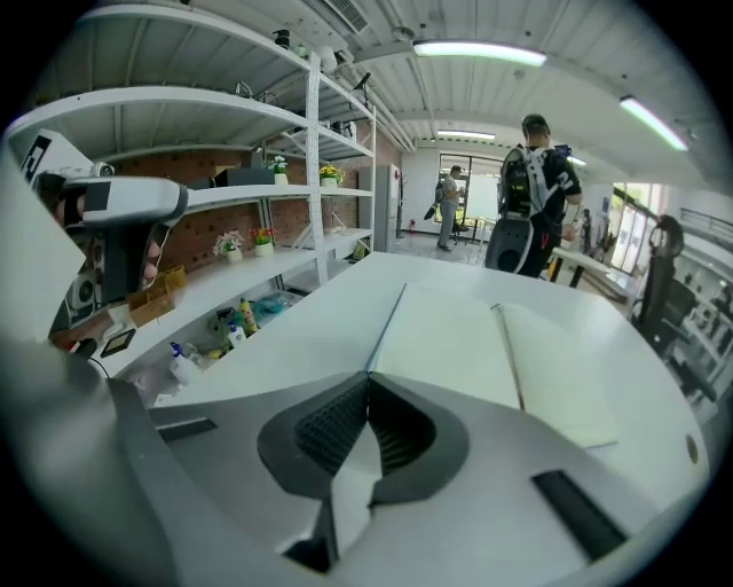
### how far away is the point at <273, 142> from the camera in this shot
39.1 inches.

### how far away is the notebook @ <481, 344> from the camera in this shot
7.4 inches.

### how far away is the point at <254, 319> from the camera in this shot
40.0 inches.

